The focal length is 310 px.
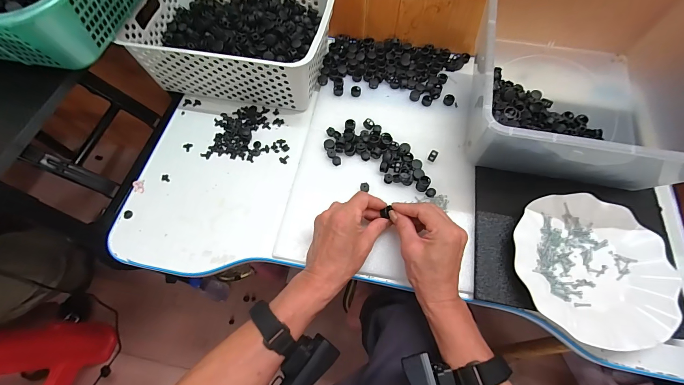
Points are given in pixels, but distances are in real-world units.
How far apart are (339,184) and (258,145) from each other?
14.9 cm

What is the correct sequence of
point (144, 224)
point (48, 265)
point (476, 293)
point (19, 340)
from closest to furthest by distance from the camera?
point (476, 293) → point (144, 224) → point (48, 265) → point (19, 340)

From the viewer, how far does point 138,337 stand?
3.108ft

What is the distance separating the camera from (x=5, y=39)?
36.7 centimetres

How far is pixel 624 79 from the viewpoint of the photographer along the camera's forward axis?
0.51 meters

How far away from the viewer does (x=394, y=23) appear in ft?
1.84

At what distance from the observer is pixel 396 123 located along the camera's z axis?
1.676ft

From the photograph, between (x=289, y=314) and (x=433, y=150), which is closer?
(x=289, y=314)

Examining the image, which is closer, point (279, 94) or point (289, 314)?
point (289, 314)

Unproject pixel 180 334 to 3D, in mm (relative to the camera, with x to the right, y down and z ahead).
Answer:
(-517, 455, 1002)

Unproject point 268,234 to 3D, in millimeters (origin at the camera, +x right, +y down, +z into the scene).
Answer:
(-102, 59, 438)

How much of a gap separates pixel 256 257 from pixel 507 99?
424 millimetres

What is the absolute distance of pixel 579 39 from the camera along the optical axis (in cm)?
51.4

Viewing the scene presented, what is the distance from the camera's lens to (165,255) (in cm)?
42.5

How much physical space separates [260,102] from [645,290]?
593 millimetres

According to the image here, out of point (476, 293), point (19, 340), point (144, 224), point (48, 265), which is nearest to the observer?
point (476, 293)

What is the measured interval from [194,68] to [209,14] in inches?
5.18

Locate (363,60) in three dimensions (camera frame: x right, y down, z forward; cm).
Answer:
(3.8, -23.5, 55.8)

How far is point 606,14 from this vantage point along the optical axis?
1.565 feet

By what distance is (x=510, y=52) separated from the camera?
0.55 metres

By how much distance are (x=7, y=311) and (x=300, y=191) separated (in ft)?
2.09

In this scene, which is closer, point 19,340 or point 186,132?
point 186,132

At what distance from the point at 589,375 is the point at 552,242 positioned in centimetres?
83.5
